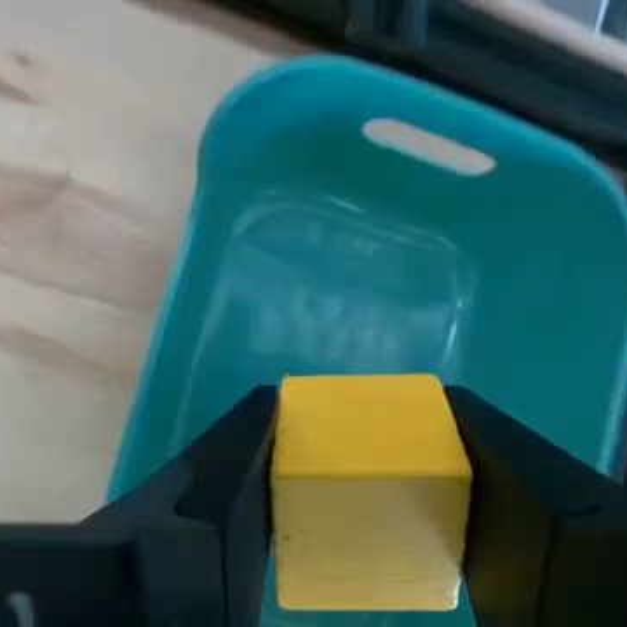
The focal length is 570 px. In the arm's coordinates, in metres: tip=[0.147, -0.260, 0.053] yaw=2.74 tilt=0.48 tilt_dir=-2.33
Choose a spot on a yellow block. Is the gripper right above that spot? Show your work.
Yellow block: at (368, 457)
Where the gripper would land: (352, 414)
Gap right in the picture ≈ -0.005 m (measured parallel to the ground, though from here the point appears right of the landing spot)
Gap up in the picture ≈ -0.004 m
Picture right, in the arm's axes = (cos(yaw), sin(yaw)) = (cos(2.74), sin(2.74)) = (-0.920, 0.391)
Picture up, in the arm's axes = (-sin(yaw), cos(yaw)) = (-0.391, -0.920)
Move = gap right × picture right + gap up × picture up = -0.005 × (-0.920, 0.391) + (-0.004) × (-0.391, -0.920) = (0.006, 0.002) m
Goal = tip + move = (0.147, -0.260) + (0.006, 0.002) = (0.153, -0.258) m
Distance to move = √(0.006² + 0.002²) = 0.006 m
Lined up (within 0.02 m)? 0.006 < 0.02, so yes
